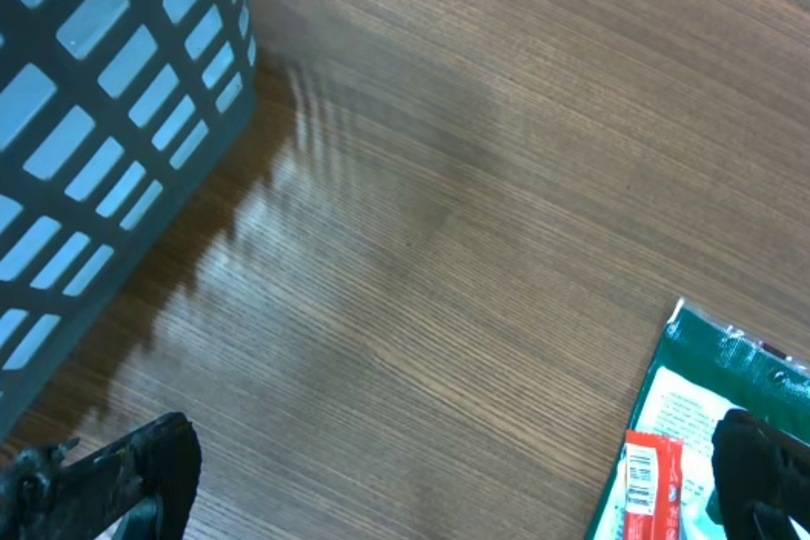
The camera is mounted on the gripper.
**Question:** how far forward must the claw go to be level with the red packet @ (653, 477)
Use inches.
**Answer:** Around 4.8 in

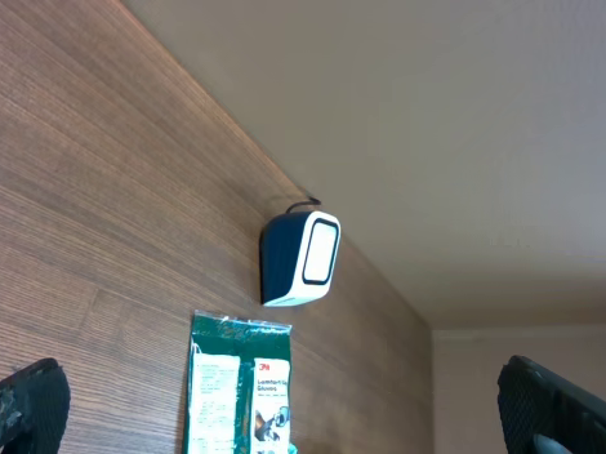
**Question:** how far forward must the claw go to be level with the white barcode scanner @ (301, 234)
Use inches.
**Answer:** Around 15.1 in

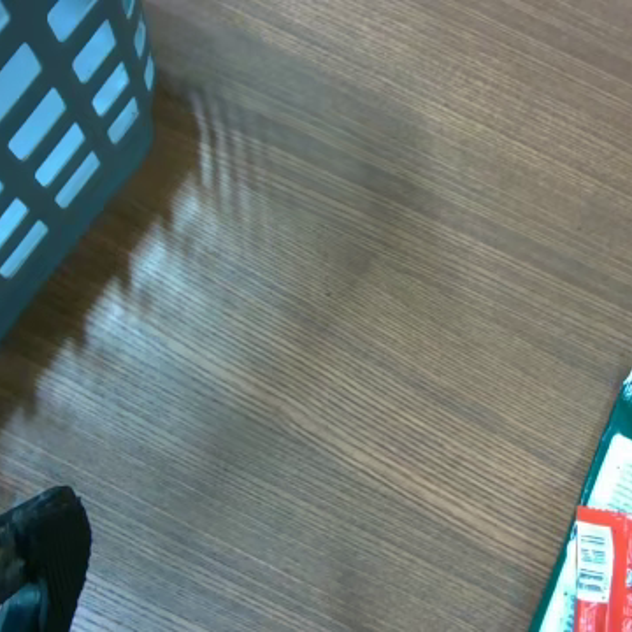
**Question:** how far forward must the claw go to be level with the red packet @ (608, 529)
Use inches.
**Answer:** Around 5.2 in

